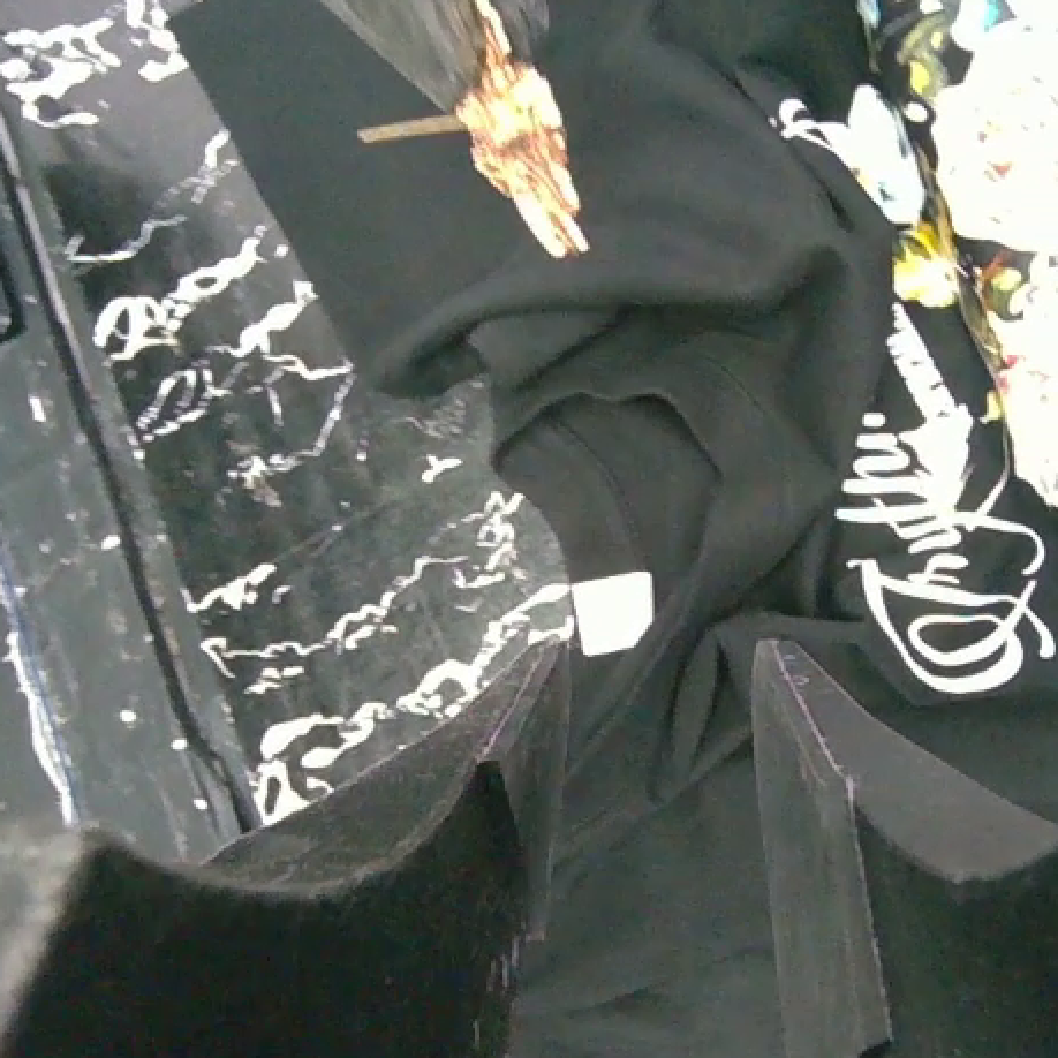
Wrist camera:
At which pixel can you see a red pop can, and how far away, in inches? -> No red pop can in view, so I can't say.
